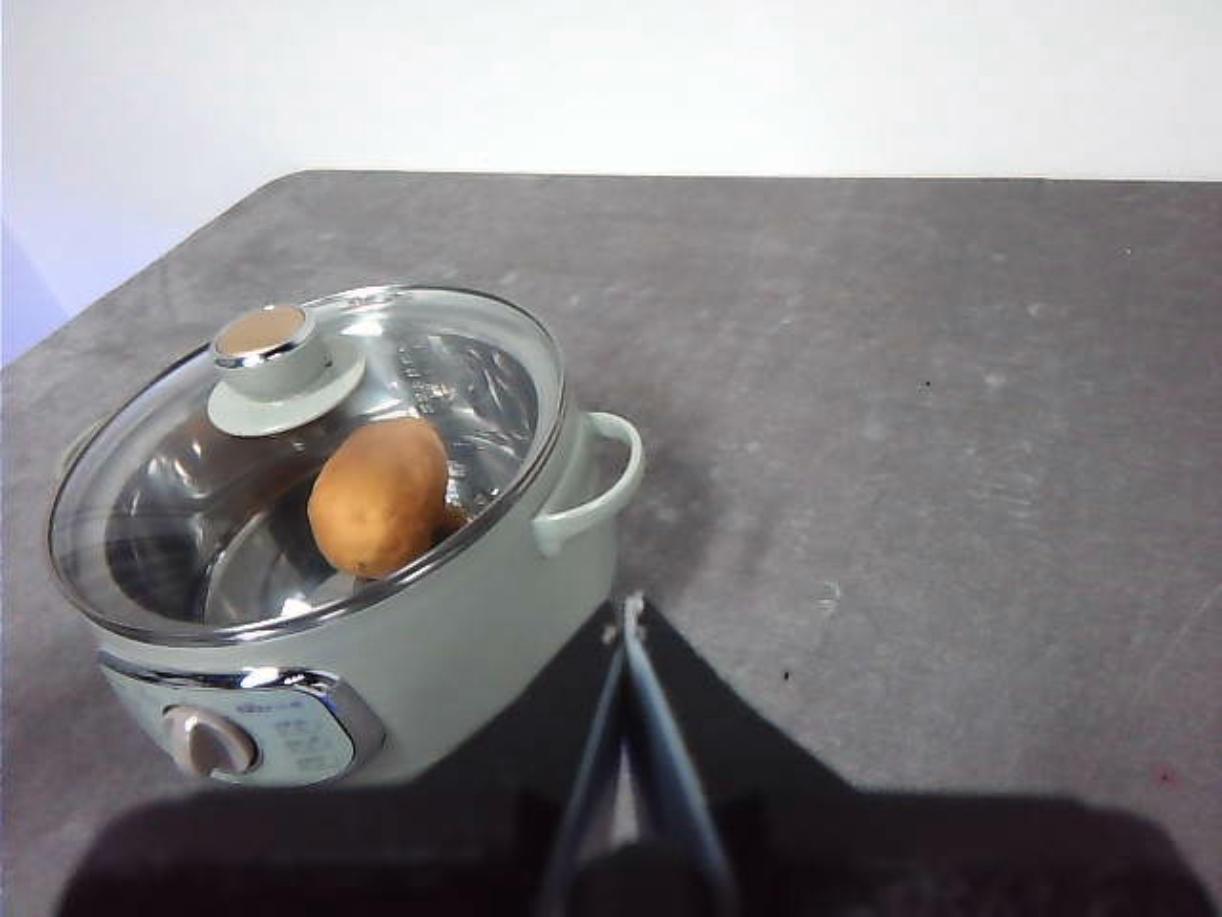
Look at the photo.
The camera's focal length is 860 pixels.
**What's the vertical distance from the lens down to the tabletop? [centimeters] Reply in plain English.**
The camera is at 36.6cm.

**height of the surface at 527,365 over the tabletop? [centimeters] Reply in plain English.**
Its height is 12.7cm.

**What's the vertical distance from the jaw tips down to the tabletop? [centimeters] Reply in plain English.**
I'd estimate 25.9cm.

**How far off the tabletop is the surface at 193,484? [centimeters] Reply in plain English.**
Its height is 9.6cm.

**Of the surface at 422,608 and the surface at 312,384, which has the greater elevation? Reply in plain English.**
The surface at 312,384 is higher.

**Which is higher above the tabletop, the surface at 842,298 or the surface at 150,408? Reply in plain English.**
The surface at 150,408 is higher.

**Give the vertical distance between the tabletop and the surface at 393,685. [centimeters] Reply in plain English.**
Its height is 8.8cm.

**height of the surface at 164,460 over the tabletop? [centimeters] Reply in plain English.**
Its height is 11.5cm.

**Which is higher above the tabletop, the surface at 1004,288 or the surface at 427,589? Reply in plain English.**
It's the surface at 427,589.

